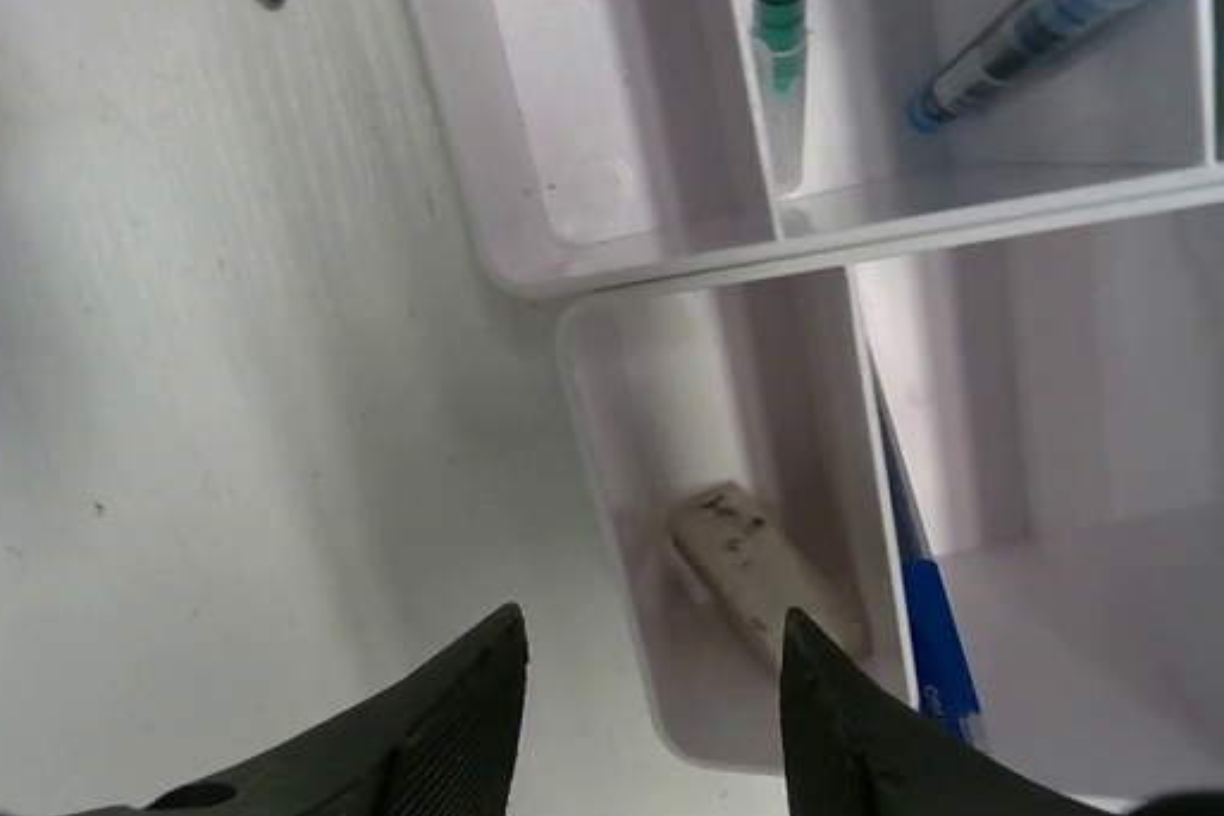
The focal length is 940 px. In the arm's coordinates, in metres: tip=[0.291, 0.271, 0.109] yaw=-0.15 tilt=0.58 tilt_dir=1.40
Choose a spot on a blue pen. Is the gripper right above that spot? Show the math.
Blue pen: pixel (946, 688)
Going straight down, the gripper lands at: (659, 490)
Error right in the picture ≈ 0.050 m
Error up in the picture ≈ -0.014 m
Picture right, in the arm's axes = (cos(yaw), sin(yaw)) = (cos(-0.15), sin(-0.15)) = (0.989, -0.149)
Picture up, in the arm's axes = (-sin(yaw), cos(yaw)) = (0.149, 0.989)
Move = error right × picture right + error up × picture up = 0.050 × (0.989, -0.149) + (-0.014) × (0.149, 0.989) = (0.047, -0.021) m
New position = tip + move = (0.291, 0.271) + (0.047, -0.021) = (0.338, 0.250) m
Distance to move = √(0.047² + (-0.021)²) = 0.051 m
Lined up (within 0.02 m)? 0.051 ≥ 0.02, so no
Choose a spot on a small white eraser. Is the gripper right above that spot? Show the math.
Small white eraser: pixel (724, 533)
Going straight down, the gripper lands at: (659, 490)
Error right in the picture ≈ 0.014 m
Error up in the picture ≈ -0.009 m
Picture right, in the arm's axes = (cos(yaw), sin(yaw)) = (cos(-0.15), sin(-0.15)) = (0.989, -0.149)
Picture up, in the arm's axes = (-sin(yaw), cos(yaw)) = (0.149, 0.989)
Move = error right × picture right + error up × picture up = 0.014 × (0.989, -0.149) + (-0.009) × (0.149, 0.989) = (0.013, -0.011) m
New position = tip + move = (0.291, 0.271) + (0.013, -0.011) = (0.304, 0.260) m
Distance to move = √(0.013² + (-0.011)²) = 0.017 m
Lined up (within 0.02 m)? 0.017 < 0.02, so yes
